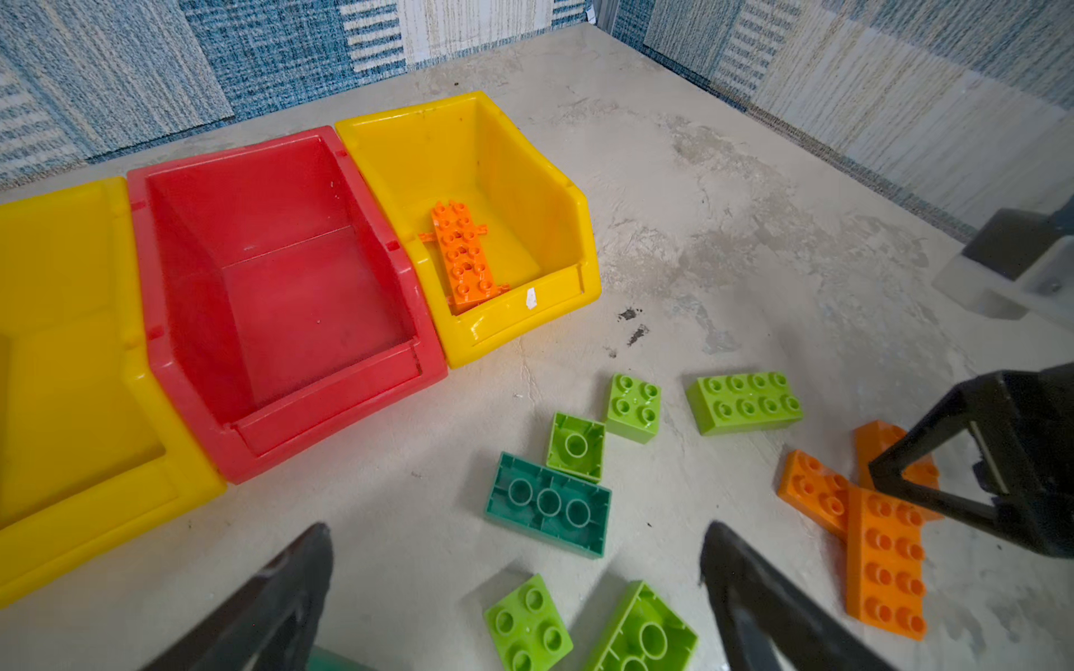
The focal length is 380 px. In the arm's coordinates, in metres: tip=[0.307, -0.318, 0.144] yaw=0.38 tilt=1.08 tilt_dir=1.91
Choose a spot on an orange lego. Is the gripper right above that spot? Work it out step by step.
Orange lego: pixel (885, 555)
Where the gripper would land: (494, 577)
Error right in the image ≈ 0.215 m
Error up in the image ≈ 0.008 m
Image right, in the arm's axes = (cos(yaw), sin(yaw)) = (cos(0.38), sin(0.38)) = (0.929, 0.371)
Image up, in the arm's axes = (-sin(yaw), cos(yaw)) = (-0.371, 0.929)
Move = error right × image right + error up × image up = 0.215 × (0.929, 0.371) + 0.008 × (-0.371, 0.929) = (0.197, 0.087) m
Goal = tip + move = (0.307, -0.318) + (0.197, 0.087) = (0.504, -0.231) m
Distance to move = √(0.197² + 0.087²) = 0.215 m
Lined up (within 0.02 m)? 0.215 ≥ 0.02, so no
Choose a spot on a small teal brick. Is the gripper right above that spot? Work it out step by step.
Small teal brick: pixel (546, 504)
Where the gripper would land: (494, 577)
Error right in the image ≈ 0.027 m
Error up in the image ≈ 0.031 m
Image right, in the arm's axes = (cos(yaw), sin(yaw)) = (cos(0.38), sin(0.38)) = (0.929, 0.371)
Image up, in the arm's axes = (-sin(yaw), cos(yaw)) = (-0.371, 0.929)
Move = error right × image right + error up × image up = 0.027 × (0.929, 0.371) + 0.031 × (-0.371, 0.929) = (0.014, 0.039) m
Goal = tip + move = (0.307, -0.318) + (0.014, 0.039) = (0.321, -0.279) m
Distance to move = √(0.014² + 0.039²) = 0.041 m
Lined up (within 0.02 m)? 0.041 ≥ 0.02, so no
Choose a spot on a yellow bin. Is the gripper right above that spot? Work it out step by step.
Yellow bin: pixel (445, 150)
Where the gripper would land: (494, 577)
Error right in the image ≈ -0.050 m
Error up in the image ≈ 0.280 m
Image right, in the arm's axes = (cos(yaw), sin(yaw)) = (cos(0.38), sin(0.38)) = (0.929, 0.371)
Image up, in the arm's axes = (-sin(yaw), cos(yaw)) = (-0.371, 0.929)
Move = error right × image right + error up × image up = -0.050 × (0.929, 0.371) + 0.280 × (-0.371, 0.929) = (-0.150, 0.242) m
Goal = tip + move = (0.307, -0.318) + (-0.150, 0.242) = (0.157, -0.076) m
Distance to move = √((-0.150)² + 0.242²) = 0.285 m
Lined up (within 0.02 m)? 0.285 ≥ 0.02, so no
